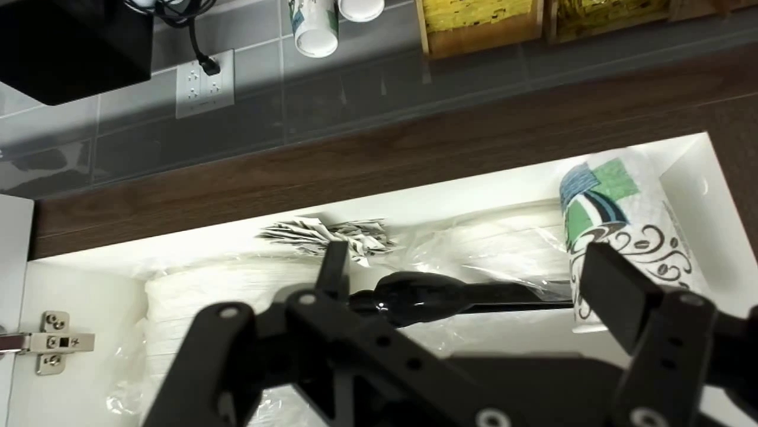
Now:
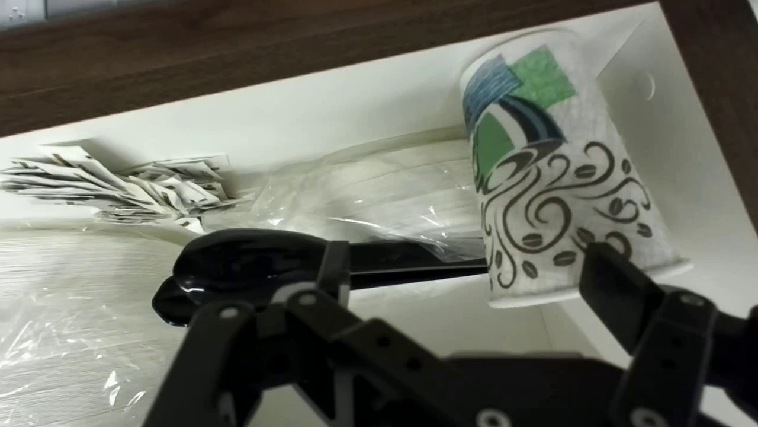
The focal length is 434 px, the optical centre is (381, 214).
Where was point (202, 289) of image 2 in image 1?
[388, 309]
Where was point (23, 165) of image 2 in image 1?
[279, 225]
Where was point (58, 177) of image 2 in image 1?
[299, 233]
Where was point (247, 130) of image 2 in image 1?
[410, 205]
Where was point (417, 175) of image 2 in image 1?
[524, 236]
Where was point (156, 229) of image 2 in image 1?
hidden
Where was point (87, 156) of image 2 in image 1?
[319, 223]
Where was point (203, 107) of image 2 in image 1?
[389, 196]
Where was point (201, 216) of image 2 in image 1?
[370, 256]
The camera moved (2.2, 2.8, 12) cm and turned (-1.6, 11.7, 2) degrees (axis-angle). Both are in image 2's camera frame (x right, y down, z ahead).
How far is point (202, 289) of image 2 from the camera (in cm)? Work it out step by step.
Match in image 1: (388, 309)
Lens distortion: small
Without the rotation = (388, 309) rotated by (1.6, -11.7, -2) degrees = (302, 299)
Disparity in x = 302 − 202 = 100 px
Pixels from centre = 302 − 381 = -79 px
Depth = (focal length × move right − pixels from centre × move ahead) / disparity = (434 × 2.2 − (-79) × 12) / 100 = (954.8 − (-948)) / 100 = 1902.8 / 100 = 19.0 cm
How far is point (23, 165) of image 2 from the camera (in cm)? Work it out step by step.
Match in image 1: (279, 225)
Lens distortion: small
Without the rotation = (279, 225) rotated by (1.6, -11.7, -2) degrees = (180, 219)
Disparity in x = 180 − 23 = 157 px
Pixels from centre = 180 − 381 = -201 px
Depth = (focal length × move right − pixels from centre × move ahead) / disparity = (434 × 2.2 − (-201) × 12) / 157 = (954.8 − (-2412)) / 157 = 3366.8 / 157 = 21.4 cm
